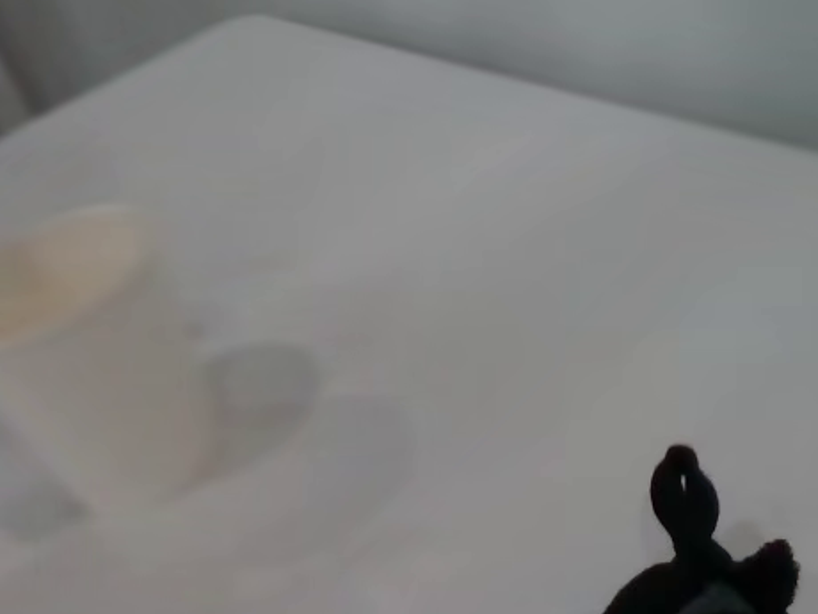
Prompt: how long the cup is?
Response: about 0.096m

